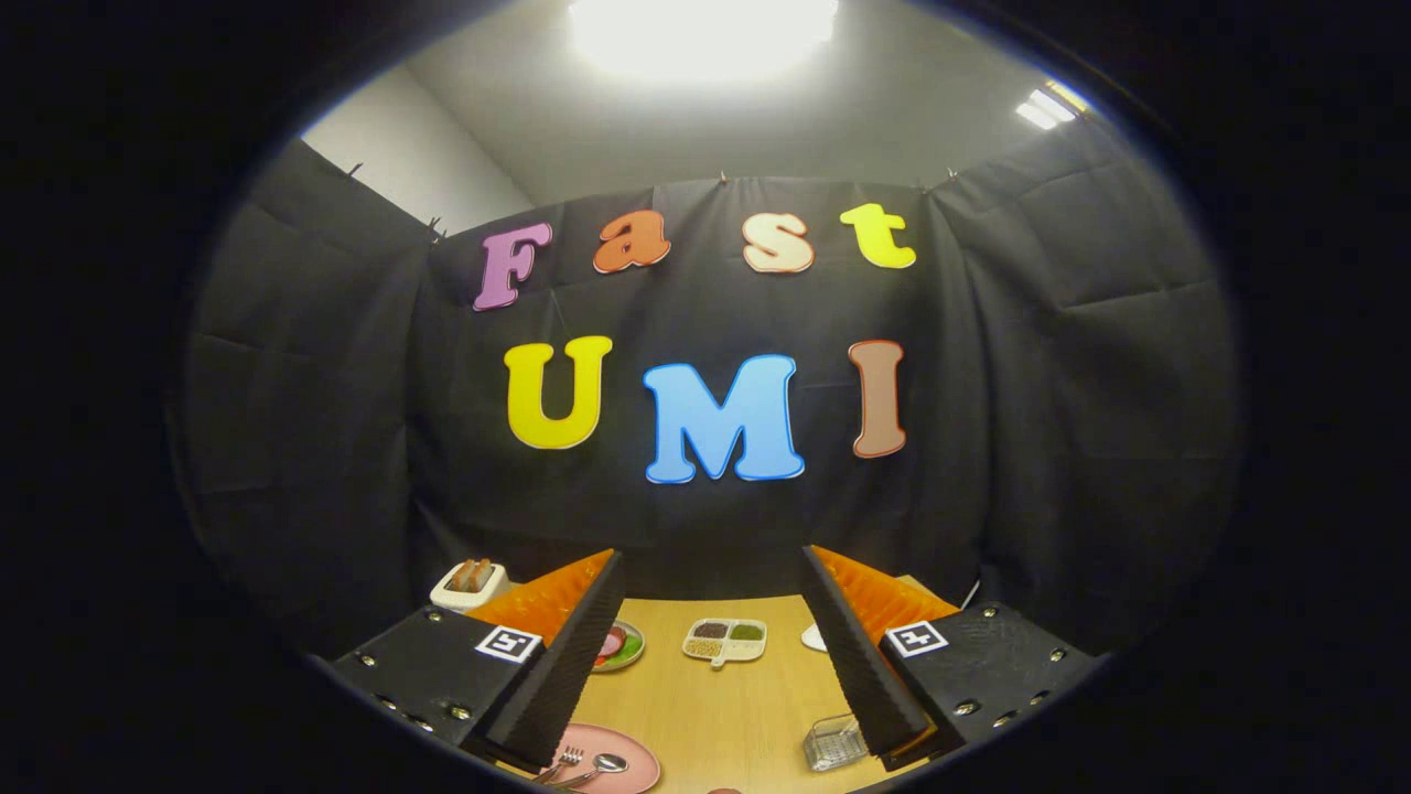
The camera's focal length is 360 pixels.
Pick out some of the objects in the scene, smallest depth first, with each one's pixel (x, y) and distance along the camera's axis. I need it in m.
1. white divided food tray: [497, 582], 0.536 m
2. white divided food tray: [719, 651], 0.542 m
3. brown letter I: [876, 361], 0.805 m
4. blue letter M: [755, 407], 0.805 m
5. yellow letter U: [526, 363], 0.819 m

